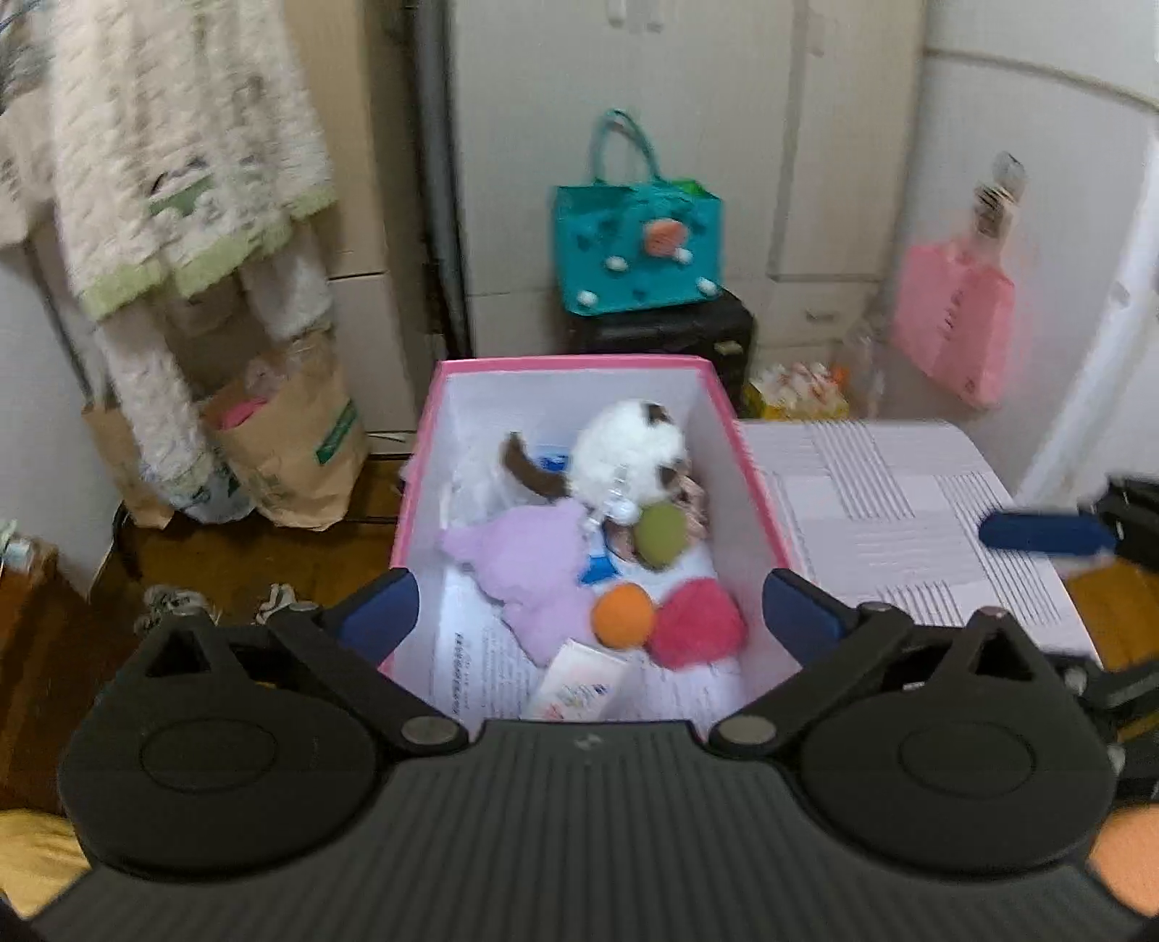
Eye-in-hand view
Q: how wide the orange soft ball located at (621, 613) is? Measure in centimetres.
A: Something like 4.0 cm.
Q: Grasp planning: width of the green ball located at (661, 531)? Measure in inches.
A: Around 1.5 in, I'd say.
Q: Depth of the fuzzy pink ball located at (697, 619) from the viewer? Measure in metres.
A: Its depth is about 0.322 m.
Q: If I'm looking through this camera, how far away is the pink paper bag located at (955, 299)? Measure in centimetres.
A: 89.5 cm or so.
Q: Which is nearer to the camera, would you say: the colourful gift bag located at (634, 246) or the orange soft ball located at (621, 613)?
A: The orange soft ball is closest.
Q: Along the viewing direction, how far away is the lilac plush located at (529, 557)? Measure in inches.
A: Roughly 13.2 in from the viewpoint.
